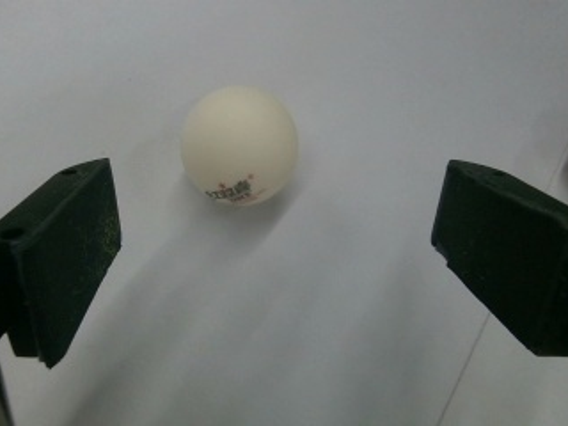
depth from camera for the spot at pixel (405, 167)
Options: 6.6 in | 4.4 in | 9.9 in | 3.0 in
6.6 in
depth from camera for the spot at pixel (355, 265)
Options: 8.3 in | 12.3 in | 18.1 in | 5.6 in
5.6 in
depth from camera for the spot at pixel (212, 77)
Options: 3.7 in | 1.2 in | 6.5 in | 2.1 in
6.5 in
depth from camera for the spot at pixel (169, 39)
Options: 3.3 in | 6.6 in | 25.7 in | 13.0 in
6.6 in
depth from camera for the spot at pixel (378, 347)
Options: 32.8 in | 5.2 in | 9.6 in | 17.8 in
5.2 in
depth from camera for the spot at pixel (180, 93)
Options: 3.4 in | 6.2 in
6.2 in
